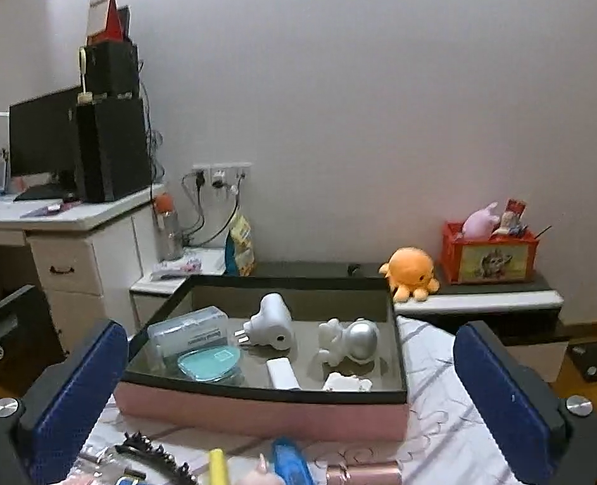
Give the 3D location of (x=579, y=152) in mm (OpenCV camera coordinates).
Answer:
(1120, -330, 1226)

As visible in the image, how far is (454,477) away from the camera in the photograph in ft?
0.85

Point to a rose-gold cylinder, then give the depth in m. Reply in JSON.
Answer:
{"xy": [363, 483], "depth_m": 0.231}

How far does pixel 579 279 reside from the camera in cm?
138.4

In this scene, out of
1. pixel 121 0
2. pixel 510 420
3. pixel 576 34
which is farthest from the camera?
pixel 121 0

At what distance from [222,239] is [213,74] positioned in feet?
2.17

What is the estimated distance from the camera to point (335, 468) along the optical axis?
0.816 feet

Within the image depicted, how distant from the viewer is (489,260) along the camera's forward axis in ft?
4.00

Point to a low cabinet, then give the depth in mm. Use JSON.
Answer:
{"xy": [480, 299], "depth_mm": 1140}

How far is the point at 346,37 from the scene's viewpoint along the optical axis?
1.26 meters

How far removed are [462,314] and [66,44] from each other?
2.00 metres

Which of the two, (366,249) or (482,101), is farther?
(366,249)

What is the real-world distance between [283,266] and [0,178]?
165.6 cm

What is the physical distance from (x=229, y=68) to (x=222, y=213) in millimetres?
573

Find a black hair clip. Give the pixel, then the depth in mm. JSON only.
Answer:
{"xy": [157, 458], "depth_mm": 287}

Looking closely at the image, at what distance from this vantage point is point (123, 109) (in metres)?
1.27

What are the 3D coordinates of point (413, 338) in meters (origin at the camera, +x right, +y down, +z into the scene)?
(0.142, 0.121, 0.464)

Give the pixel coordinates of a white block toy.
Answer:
(347,383)

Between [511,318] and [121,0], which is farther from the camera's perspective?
[121,0]

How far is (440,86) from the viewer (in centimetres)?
125.7

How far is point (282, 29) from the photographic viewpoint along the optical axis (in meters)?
1.28
